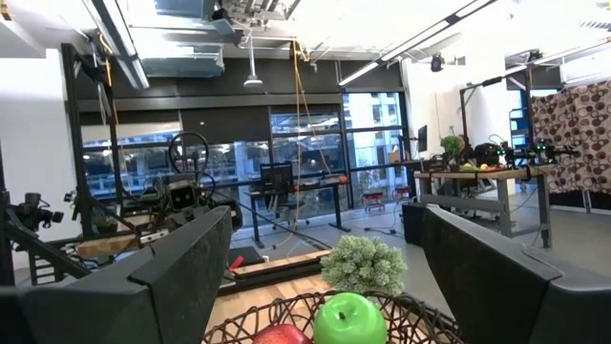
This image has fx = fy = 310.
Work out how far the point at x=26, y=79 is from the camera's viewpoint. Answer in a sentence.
The point at x=26, y=79 appears at a camera distance of 2.884 m.
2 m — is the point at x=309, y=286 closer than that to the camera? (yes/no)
Yes.
